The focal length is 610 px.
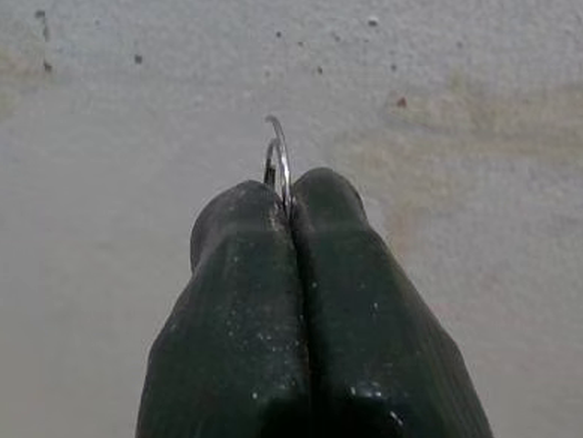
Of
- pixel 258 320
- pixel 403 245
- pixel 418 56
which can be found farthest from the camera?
pixel 403 245

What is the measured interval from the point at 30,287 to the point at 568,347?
312 millimetres

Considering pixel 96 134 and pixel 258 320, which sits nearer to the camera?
pixel 258 320

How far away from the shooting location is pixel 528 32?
210mm

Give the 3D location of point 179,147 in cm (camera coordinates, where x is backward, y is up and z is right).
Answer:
(-28.2, 3.4, -5.4)

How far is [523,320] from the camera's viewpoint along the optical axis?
0.28 metres

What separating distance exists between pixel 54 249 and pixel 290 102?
0.19 meters

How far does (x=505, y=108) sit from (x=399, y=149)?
43 mm

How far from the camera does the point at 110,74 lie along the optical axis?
0.894 feet

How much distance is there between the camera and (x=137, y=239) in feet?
1.07

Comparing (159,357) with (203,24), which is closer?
(159,357)

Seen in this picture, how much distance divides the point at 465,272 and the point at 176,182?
140 mm

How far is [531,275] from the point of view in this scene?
26.2cm

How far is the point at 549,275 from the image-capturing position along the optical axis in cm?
25.8

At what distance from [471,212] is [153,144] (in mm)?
147

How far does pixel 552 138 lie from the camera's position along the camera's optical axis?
0.23m

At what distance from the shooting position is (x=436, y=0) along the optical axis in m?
0.21

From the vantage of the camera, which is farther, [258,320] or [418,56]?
[418,56]

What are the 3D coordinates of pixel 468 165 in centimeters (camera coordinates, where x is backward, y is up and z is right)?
(-24.4, 2.1, 6.9)

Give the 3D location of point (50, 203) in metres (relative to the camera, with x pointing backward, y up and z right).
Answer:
(-0.336, 0.009, -0.139)

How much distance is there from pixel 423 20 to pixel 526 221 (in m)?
0.09

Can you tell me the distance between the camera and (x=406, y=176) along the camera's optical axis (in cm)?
25.4

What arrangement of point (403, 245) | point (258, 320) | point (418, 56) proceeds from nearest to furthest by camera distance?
point (258, 320) < point (418, 56) < point (403, 245)
